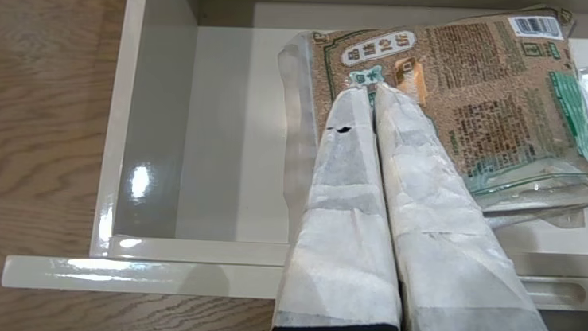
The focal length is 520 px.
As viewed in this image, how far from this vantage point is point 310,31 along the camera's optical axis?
1.853 ft

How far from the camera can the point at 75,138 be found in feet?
3.24

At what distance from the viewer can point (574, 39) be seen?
0.55m

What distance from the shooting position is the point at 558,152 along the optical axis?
1.415 feet

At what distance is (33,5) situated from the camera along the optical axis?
3.448 ft

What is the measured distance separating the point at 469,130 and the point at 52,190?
2.564 ft

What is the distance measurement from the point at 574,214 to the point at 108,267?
43.5 centimetres

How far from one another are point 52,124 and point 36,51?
158 mm

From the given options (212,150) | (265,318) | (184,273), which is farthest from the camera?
(265,318)

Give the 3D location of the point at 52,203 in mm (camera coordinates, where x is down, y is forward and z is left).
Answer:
(66, 965, 432)

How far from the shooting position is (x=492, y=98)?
473mm

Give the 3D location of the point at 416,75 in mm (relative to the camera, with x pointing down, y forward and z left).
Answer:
(-88, 497, -120)

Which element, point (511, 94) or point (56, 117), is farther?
point (56, 117)

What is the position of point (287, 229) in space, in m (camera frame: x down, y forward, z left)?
(0.062, 0.517, 0.005)

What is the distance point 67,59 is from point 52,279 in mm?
771

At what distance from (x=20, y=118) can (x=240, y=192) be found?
667 mm

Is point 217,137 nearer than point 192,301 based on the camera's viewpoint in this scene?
Yes

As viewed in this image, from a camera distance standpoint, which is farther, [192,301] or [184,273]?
[192,301]

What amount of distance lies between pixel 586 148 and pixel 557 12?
0.17m

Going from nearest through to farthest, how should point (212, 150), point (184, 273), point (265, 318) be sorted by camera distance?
point (184, 273)
point (212, 150)
point (265, 318)

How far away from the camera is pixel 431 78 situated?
494 mm

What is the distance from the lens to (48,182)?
3.195ft

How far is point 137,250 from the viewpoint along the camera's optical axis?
391 millimetres
